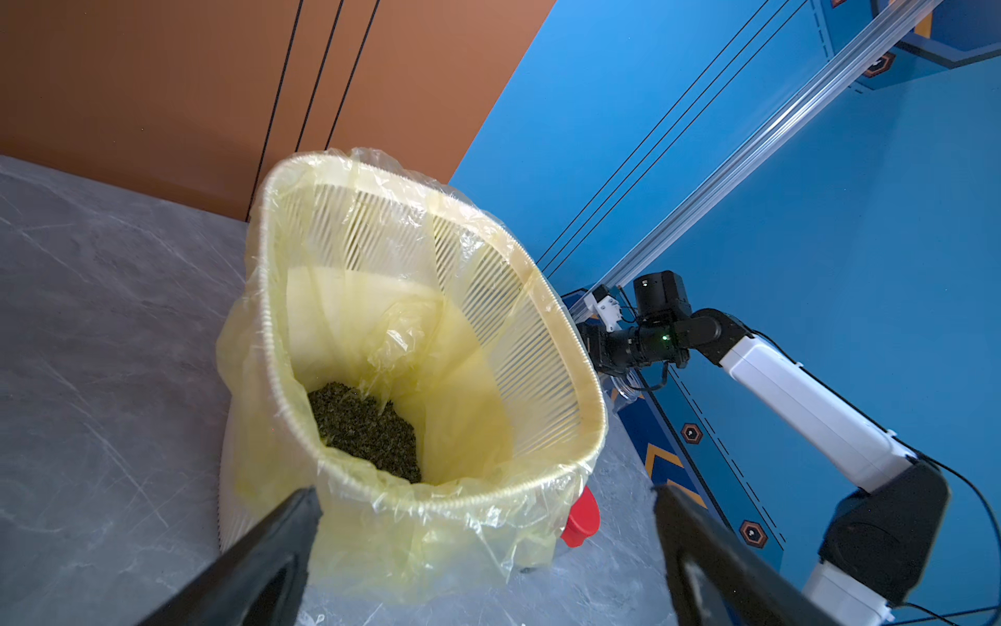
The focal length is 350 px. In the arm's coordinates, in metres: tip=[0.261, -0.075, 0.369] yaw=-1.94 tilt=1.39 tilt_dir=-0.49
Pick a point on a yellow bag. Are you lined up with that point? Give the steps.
Yellow bag: at (398, 298)
Spot straight below the gripper: (372, 584)
Offset right in the image ≈ -0.004 m
Offset up in the image ≈ 0.261 m
Image right, in the arm's axes = (cos(yaw), sin(yaw)) = (cos(-1.94), sin(-1.94)) = (-0.361, -0.933)
Image up, in the arm's axes = (-sin(yaw), cos(yaw)) = (0.933, -0.361)
Move = offset right × image right + offset up × image up = -0.004 × (-0.361, -0.933) + 0.261 × (0.933, -0.361) = (0.245, -0.090) m
Target = tip + move = (0.261, -0.075) + (0.245, -0.090) = (0.506, -0.165) m
Distance to move = √(0.245² + (-0.090)²) = 0.261 m
Lined up (within 0.02 m)? 0.261 ≥ 0.02, so no
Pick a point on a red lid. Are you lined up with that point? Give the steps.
Red lid: at (585, 516)
Spot straight below the gripper: (372, 584)
Offset right in the image ≈ 0.290 m
Offset up in the image ≈ 0.132 m
Image right, in the arm's axes = (cos(yaw), sin(yaw)) = (cos(-1.94), sin(-1.94)) = (-0.361, -0.933)
Image up, in the arm's axes = (-sin(yaw), cos(yaw)) = (0.933, -0.361)
Move = offset right × image right + offset up × image up = 0.290 × (-0.361, -0.933) + 0.132 × (0.933, -0.361) = (0.018, -0.318) m
Target = tip + move = (0.261, -0.075) + (0.018, -0.318) = (0.279, -0.393) m
Distance to move = √(0.018² + (-0.318)²) = 0.319 m
Lined up (within 0.02 m)? 0.319 ≥ 0.02, so no
